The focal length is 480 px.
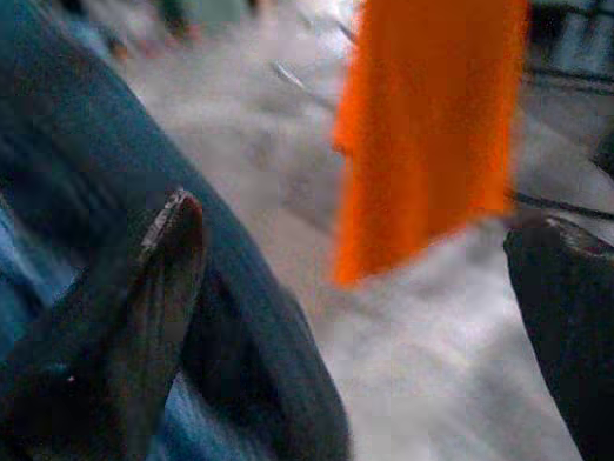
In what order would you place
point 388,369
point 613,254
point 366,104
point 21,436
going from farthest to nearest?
point 388,369 > point 366,104 > point 613,254 > point 21,436

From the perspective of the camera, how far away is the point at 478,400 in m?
0.794

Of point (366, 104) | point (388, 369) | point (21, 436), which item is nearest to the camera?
point (21, 436)

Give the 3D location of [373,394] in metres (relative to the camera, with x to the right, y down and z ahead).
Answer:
(0.113, 0.280, 0.816)

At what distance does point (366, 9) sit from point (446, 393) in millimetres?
615

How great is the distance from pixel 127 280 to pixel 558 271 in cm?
7.1

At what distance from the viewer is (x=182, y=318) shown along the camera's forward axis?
8.8cm

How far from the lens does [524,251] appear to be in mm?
94

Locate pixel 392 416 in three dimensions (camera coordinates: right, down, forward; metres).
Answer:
(0.140, 0.306, 0.786)

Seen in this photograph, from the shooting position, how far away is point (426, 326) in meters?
0.905

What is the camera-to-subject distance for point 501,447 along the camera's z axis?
2.419ft

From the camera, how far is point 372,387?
825 millimetres

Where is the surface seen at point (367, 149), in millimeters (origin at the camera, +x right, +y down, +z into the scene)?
(84, -112, 658)

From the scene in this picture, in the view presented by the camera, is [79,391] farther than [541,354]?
No

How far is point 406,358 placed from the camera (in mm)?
860

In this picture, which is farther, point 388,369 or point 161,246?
point 388,369

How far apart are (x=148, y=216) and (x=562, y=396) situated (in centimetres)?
7.6

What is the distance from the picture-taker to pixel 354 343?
891 millimetres

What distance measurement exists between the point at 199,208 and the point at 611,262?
7.7 centimetres

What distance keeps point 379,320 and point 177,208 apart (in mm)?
871

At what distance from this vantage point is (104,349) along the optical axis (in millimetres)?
63

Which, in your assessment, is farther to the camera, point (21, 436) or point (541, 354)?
point (541, 354)

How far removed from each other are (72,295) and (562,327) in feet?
0.255
